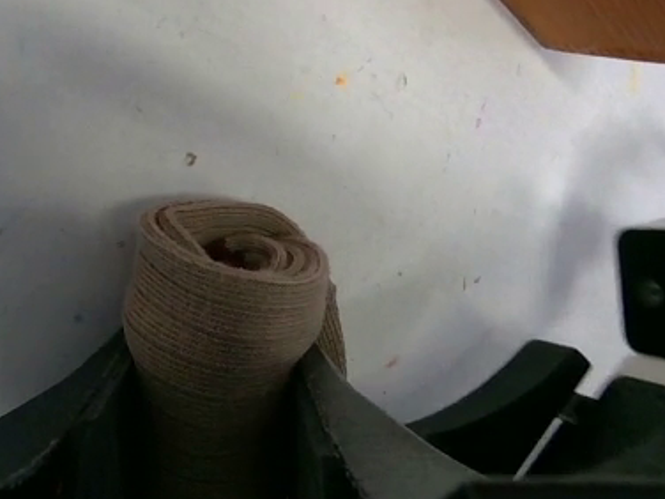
From the lens, pixel (27, 75) is about 11.5cm away.
The distance from the camera to the plain tan-brown sock at (221, 298) is 11.1cm.
Seen from the camera, pixel (531, 29) lies further off than pixel (91, 259) by about 7.1cm.
The distance from the camera to pixel (492, 55) is 20.2cm.
